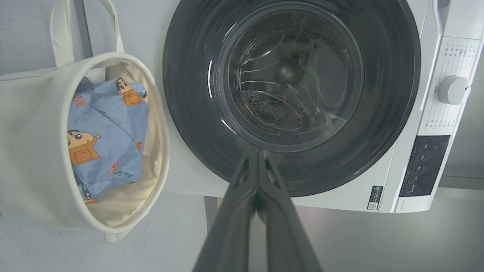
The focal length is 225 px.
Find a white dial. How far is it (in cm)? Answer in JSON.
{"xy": [452, 90], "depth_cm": 44.4}
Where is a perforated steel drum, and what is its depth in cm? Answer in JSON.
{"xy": [292, 82], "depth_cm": 49.3}
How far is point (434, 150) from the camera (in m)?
0.498
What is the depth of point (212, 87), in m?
0.486
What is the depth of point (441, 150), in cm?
50.2
